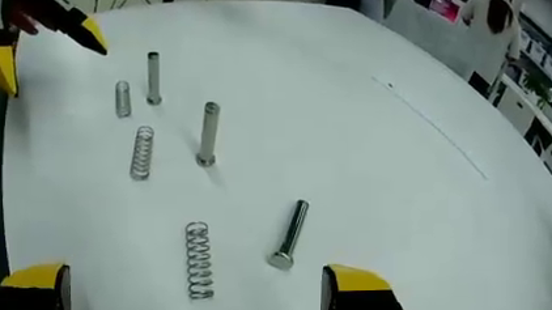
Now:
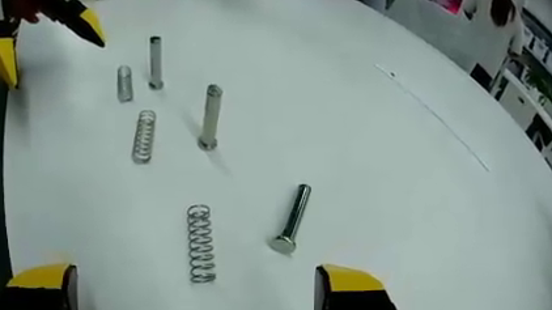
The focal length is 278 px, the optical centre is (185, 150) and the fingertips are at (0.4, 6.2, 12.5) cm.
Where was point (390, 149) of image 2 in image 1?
[388, 161]
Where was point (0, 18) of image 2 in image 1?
out of view
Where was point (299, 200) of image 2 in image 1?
[297, 217]
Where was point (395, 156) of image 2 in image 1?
[394, 167]
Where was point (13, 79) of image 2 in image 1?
[13, 87]
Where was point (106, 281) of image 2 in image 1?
[103, 289]
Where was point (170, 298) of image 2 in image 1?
[168, 308]
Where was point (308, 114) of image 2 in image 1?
[306, 127]
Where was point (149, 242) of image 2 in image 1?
[147, 258]
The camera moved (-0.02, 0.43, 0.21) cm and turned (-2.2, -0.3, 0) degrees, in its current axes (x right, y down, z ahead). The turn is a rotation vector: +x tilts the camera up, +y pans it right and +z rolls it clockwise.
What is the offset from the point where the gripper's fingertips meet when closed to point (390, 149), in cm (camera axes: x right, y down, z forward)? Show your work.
Match in image 1: (388, 161)
Lens distortion: too large to triangulate
Estimated depth ≈ 25.3 cm
Right of the camera ≈ 23.2 cm
Down from the camera ≈ -0.1 cm
Offset = (right, down, depth) − fingertips = (23.2, -0.1, 25.3) − (0.4, 6.2, 12.5) = (22.8, -6.3, 12.8) cm
If I closed now, would that point be between the fingertips? no
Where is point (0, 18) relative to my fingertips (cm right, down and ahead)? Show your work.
Match in image 1: out of view, so can't triangulate
Estimated depth ≈ 19.7 cm
Right of the camera ≈ -17.4 cm
Down from the camera ≈ -12.4 cm
Offset = (right, down, depth) − fingertips = (-17.4, -12.4, 19.7) − (0.4, 6.2, 12.5) = (-17.8, -18.6, 7.2) cm
If I closed now, would that point be between the fingertips? no
